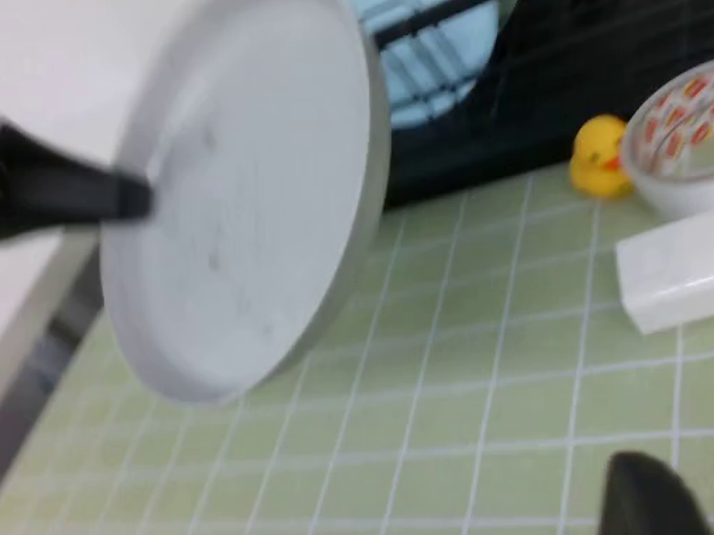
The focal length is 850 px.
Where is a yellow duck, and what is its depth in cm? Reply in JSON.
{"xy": [597, 152], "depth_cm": 45.7}
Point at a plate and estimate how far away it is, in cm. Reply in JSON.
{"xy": [244, 196], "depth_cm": 37.8}
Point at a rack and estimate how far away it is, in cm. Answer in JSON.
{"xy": [638, 54], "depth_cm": 48.6}
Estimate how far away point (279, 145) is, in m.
0.37
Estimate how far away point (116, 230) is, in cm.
42.9
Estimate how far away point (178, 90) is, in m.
0.43
